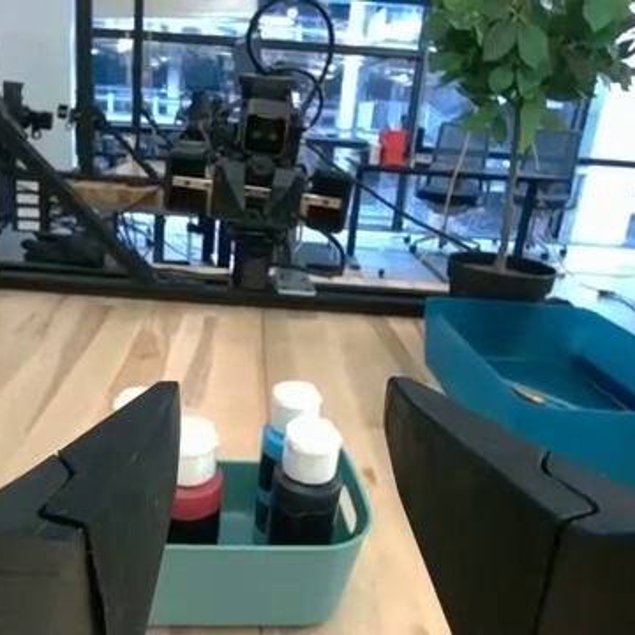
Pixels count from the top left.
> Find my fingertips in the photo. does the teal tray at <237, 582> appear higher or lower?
Lower.
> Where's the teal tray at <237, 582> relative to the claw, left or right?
Left.
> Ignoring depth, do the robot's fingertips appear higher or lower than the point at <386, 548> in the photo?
Higher.
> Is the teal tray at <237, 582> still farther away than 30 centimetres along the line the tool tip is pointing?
No.
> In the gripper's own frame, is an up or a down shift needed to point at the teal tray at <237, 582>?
Down.
